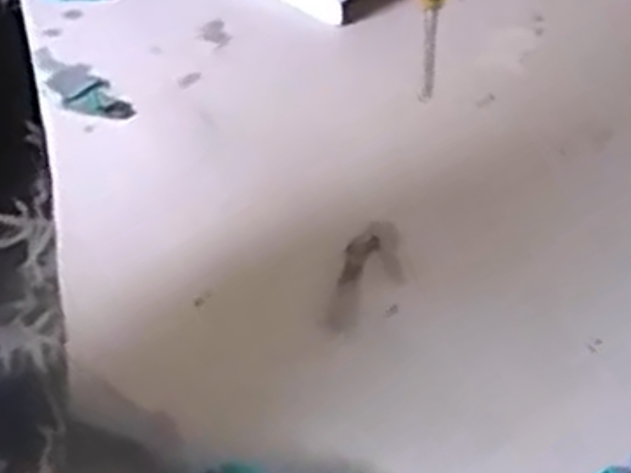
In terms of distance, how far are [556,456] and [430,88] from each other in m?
0.405

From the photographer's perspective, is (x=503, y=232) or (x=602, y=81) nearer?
(x=503, y=232)

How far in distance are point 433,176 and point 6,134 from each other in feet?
1.893

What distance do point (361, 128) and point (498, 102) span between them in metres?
0.142

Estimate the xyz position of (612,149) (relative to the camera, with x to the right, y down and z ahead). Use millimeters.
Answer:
(313, -92, 1188)

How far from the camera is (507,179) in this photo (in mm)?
1113

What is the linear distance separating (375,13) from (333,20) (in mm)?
54

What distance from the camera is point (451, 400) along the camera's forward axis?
3.120 ft

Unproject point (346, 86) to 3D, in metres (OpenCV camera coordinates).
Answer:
(0.031, -0.150, 1.163)

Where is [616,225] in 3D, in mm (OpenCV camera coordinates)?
(295, -10, 1108)

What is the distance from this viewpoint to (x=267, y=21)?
124.5 cm

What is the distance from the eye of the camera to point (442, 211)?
1055 mm

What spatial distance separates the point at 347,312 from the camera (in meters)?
0.898

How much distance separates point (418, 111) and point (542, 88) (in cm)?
15.5

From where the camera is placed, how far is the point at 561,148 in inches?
45.36

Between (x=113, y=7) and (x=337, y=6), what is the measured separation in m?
0.242

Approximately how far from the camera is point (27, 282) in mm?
607

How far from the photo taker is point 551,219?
1097 millimetres

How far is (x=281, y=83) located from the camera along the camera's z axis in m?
1.162
